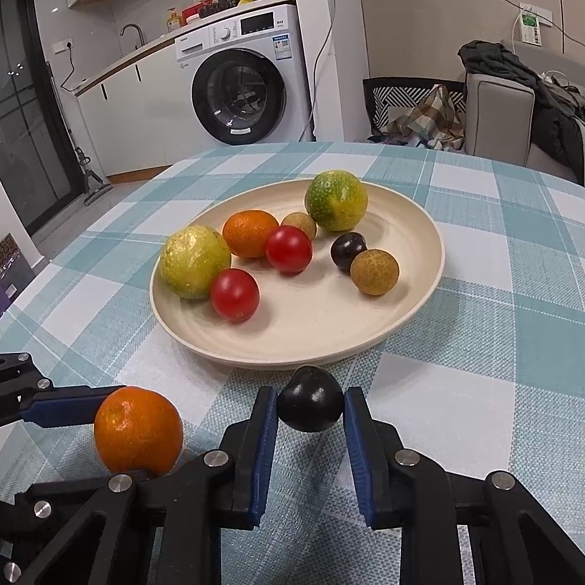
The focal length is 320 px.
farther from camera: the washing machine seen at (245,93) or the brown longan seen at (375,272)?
Farther: the washing machine
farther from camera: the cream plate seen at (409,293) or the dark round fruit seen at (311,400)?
Farther: the cream plate
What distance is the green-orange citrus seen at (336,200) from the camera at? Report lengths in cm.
22.4 cm or so.
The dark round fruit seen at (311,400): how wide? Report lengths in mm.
The dark round fruit seen at (311,400): about 24 mm.
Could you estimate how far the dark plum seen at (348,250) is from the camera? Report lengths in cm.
About 20.7 cm.
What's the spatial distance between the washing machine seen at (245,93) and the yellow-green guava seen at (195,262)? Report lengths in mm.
1603 mm
